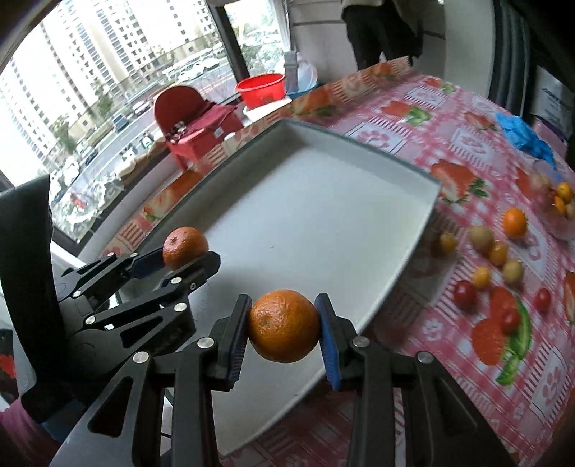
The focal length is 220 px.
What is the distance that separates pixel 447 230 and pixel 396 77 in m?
0.429

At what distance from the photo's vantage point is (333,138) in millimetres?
223

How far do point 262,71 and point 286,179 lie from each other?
1871 millimetres

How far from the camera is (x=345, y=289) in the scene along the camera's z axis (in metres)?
0.167

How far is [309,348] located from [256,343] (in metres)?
0.025

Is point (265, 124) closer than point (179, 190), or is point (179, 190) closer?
point (179, 190)

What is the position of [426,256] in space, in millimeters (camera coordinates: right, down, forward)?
(127, 9, 166)

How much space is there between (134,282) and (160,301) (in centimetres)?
14.2

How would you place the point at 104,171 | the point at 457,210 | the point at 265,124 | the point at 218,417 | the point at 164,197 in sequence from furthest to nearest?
the point at 104,171 > the point at 265,124 > the point at 164,197 > the point at 457,210 > the point at 218,417

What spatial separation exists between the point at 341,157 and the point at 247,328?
0.705 ft

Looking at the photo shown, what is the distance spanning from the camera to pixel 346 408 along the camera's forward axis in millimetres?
124

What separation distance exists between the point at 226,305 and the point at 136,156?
1410 millimetres

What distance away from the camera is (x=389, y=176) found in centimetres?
20.4

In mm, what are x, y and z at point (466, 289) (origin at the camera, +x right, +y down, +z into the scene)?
(143, 33, 125)

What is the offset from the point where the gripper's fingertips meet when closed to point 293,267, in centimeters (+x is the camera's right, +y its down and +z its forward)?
(0.8, -1.8, 5.7)

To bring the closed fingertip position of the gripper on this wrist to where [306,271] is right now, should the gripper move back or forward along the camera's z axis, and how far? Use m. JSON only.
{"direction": "forward", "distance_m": 0.053}

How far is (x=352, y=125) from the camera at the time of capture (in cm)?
27.8

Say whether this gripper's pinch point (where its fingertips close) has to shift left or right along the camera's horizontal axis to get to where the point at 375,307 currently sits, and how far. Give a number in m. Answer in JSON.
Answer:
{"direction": "right", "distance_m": 0.057}

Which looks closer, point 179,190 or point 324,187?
point 324,187

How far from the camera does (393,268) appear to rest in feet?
0.540

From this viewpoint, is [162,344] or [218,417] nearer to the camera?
[162,344]

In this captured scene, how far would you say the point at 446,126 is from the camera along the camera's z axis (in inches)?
9.58

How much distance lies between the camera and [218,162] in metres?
0.258

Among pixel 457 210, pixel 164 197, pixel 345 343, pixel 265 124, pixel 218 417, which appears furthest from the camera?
pixel 265 124

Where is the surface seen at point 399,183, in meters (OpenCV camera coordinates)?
(0.121, -0.065, 0.199)

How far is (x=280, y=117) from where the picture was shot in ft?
0.900

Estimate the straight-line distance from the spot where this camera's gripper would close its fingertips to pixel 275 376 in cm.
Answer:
6.3
